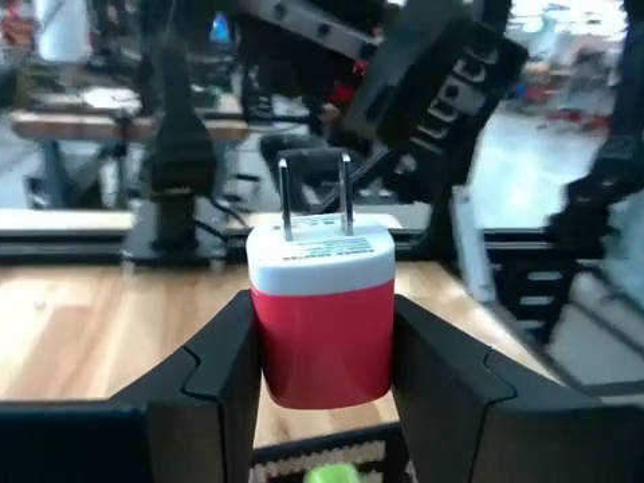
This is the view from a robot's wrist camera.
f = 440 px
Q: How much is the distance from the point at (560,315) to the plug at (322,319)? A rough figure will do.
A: roughly 77cm
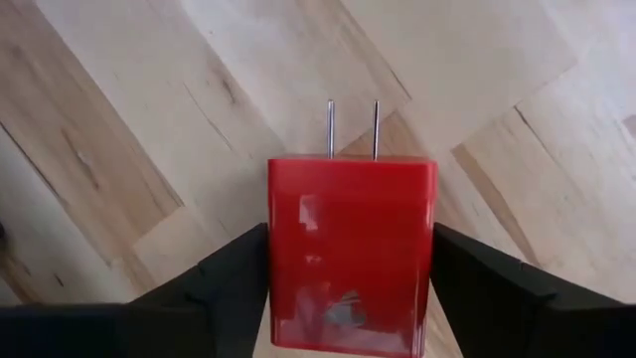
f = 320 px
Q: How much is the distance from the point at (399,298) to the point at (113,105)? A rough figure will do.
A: roughly 10cm
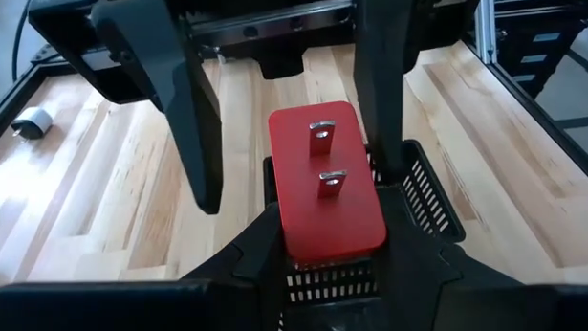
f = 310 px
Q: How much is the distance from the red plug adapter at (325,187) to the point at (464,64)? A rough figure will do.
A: roughly 52cm
